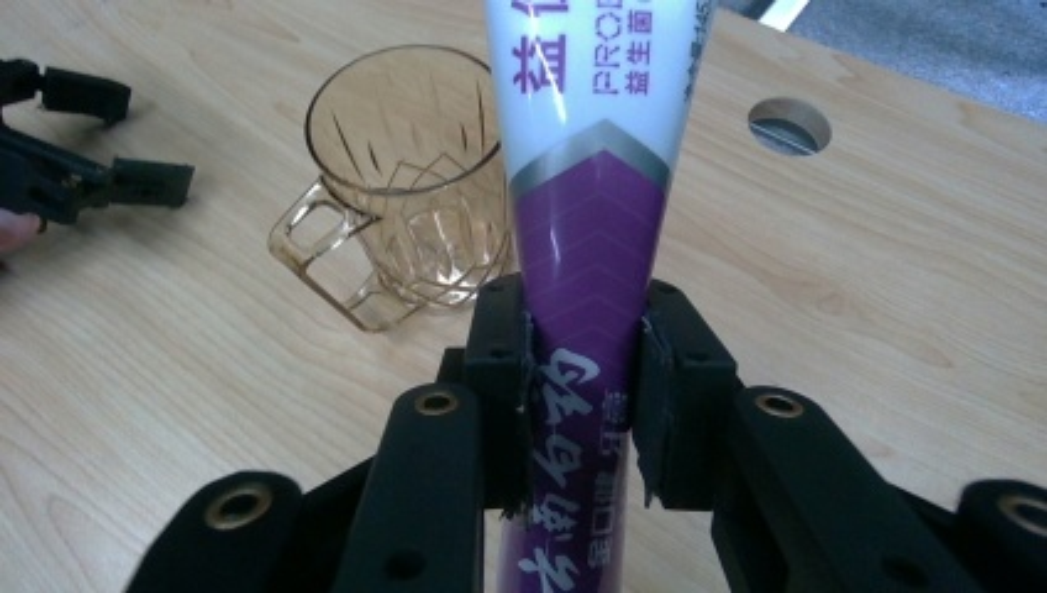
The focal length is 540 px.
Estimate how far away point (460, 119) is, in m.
0.246
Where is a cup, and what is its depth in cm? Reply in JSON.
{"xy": [406, 193], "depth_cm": 18.0}
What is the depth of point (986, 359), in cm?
25.4
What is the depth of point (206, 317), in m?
0.273
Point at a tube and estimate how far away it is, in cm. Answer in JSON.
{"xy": [593, 58], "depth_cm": 7.1}
